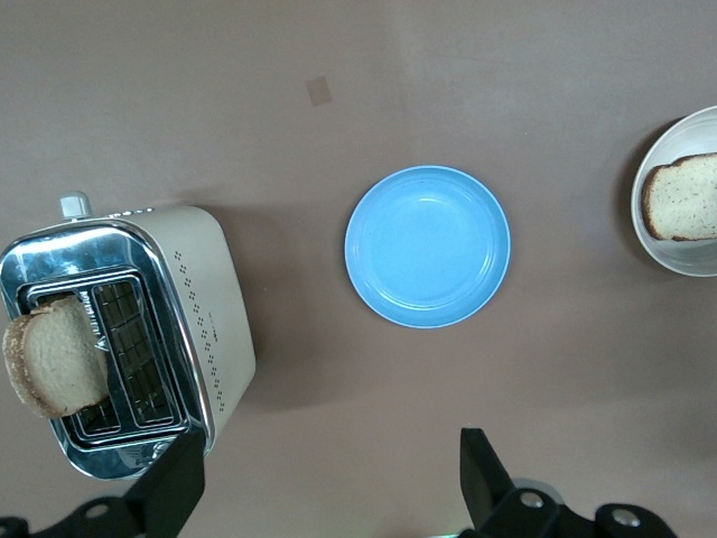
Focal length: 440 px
The way the blue plate @ column 427, row 252 must go, vertically in the frame, to land at the bread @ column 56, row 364 is down.
The correct sideways move for the gripper to avoid the bread is to the right.
Compared with the toaster, the blue plate @ column 427, row 252 sits to the right in the photo.
In distance from the camera, the toaster compared with the blue plate @ column 427, row 252 is closer.
toward the bread, the camera-relative depth direction for the blue plate @ column 427, row 252: closer
